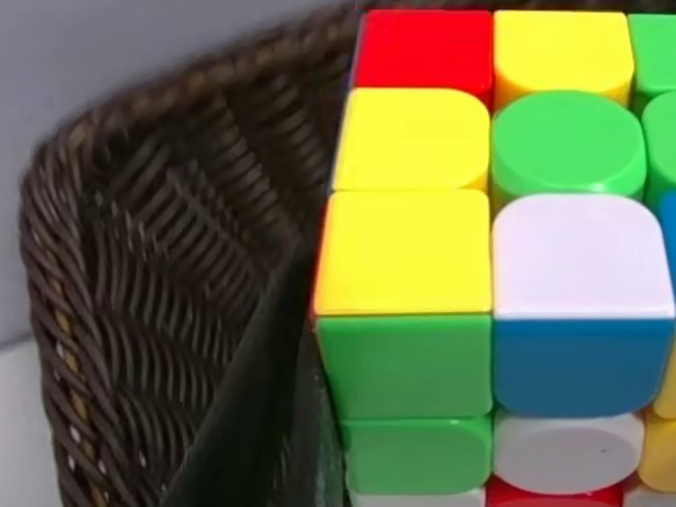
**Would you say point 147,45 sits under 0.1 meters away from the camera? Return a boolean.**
false

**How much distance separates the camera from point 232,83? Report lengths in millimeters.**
~257 millimeters

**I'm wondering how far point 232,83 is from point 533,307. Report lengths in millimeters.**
~185 millimeters

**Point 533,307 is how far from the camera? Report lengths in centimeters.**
~8.7 centimeters

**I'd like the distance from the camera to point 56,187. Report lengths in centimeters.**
~25.1 centimeters

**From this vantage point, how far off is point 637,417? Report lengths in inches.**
~3.9 inches

